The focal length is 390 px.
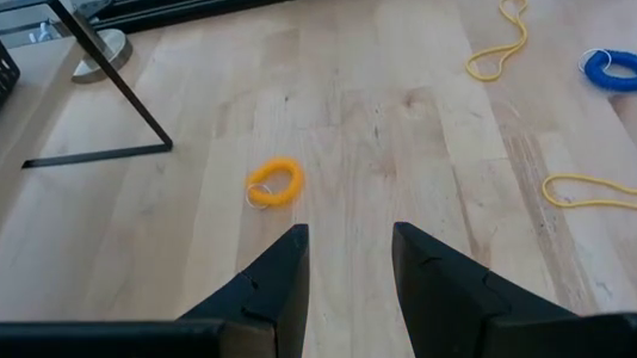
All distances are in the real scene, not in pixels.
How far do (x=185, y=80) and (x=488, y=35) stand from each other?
35.8 cm

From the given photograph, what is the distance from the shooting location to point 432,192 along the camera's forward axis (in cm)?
32.5

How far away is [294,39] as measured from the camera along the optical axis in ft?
1.569

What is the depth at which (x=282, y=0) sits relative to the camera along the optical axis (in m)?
0.528

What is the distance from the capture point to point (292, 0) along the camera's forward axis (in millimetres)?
528

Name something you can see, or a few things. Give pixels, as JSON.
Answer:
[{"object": "orange rubber-band ring", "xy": [274, 181]}]

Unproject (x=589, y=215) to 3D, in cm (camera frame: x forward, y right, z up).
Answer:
(28.8, 20.1, -2.7)

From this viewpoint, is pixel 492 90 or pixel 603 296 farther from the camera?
pixel 492 90

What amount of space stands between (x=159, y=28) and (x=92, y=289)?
394mm

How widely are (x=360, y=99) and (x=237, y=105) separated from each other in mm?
139

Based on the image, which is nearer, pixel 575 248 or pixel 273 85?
pixel 575 248

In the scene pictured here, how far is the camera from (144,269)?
1.122ft

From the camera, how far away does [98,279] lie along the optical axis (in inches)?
13.60

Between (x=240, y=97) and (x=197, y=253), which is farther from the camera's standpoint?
(x=240, y=97)

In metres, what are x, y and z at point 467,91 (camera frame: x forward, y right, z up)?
(0.376, 0.144, 0.086)

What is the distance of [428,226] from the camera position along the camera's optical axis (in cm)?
31.0

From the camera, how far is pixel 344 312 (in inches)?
11.30

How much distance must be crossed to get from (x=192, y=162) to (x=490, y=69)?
0.318 m
